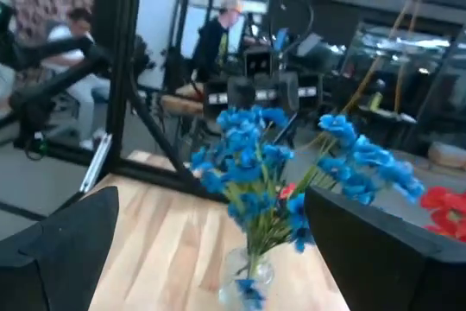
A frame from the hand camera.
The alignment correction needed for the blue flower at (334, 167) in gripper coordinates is 15 centimetres right and 7 centimetres down.
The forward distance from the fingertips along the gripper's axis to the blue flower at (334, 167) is 19 centimetres.
